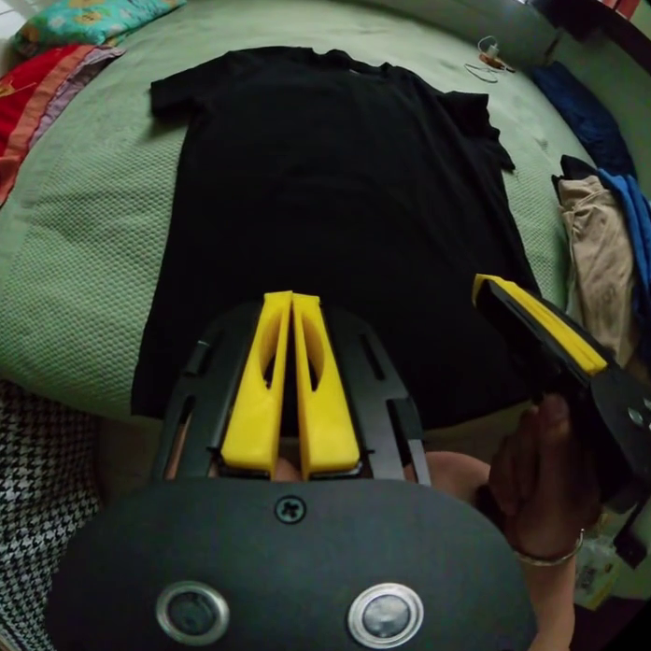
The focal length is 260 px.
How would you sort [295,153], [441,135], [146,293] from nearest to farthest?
[146,293] < [295,153] < [441,135]

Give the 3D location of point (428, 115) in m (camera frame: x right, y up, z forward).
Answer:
(0.250, 0.469, 0.460)

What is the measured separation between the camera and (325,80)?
422mm

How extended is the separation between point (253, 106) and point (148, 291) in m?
0.39

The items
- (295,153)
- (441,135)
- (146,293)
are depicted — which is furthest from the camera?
(441,135)

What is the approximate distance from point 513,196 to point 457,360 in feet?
1.38

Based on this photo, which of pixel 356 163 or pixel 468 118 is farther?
pixel 468 118

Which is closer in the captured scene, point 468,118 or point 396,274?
point 396,274

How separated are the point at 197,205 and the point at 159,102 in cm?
31.9

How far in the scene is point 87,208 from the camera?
0.29 metres

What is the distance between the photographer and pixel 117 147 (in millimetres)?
312

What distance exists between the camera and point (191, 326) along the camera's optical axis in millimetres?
310

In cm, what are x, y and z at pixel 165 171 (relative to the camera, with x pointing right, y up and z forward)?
(-25.2, 24.8, 32.5)

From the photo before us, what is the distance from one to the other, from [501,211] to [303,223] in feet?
1.34

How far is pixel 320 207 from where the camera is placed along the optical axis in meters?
0.36

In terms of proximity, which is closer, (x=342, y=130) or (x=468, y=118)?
(x=342, y=130)

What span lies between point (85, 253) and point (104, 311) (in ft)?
0.38

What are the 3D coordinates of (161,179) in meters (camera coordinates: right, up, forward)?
(-0.256, 0.230, 0.322)

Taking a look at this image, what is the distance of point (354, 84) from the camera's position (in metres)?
0.44

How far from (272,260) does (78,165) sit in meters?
0.45

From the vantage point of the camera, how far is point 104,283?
292 millimetres

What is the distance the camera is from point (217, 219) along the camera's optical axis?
0.33 metres

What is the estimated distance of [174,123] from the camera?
344mm
